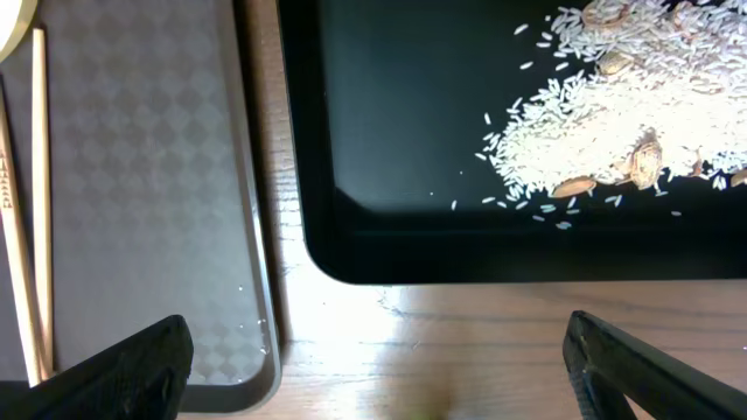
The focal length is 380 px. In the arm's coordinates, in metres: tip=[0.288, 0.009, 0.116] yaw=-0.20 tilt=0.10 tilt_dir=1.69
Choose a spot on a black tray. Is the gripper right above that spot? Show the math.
Black tray: pixel (403, 64)
Spot straight below the gripper: (378, 196)
Offset right in the image ≈ 0.011 m
Offset up in the image ≈ 0.070 m
Image right, in the arm's axes = (cos(yaw), sin(yaw)) = (cos(-0.20), sin(-0.20)) = (0.980, -0.199)
Image up, in the arm's axes = (-sin(yaw), cos(yaw)) = (0.199, 0.980)
Move = offset right × image right + offset up × image up = 0.011 × (0.980, -0.199) + 0.070 × (0.199, 0.980) = (0.025, 0.066) m
New position = tip + move = (0.288, 0.009) + (0.025, 0.066) = (0.313, 0.075) m
Distance to move = √(0.025² + 0.066²) = 0.071 m
Lined up (within 0.02 m)? 0.071 ≥ 0.02, so no
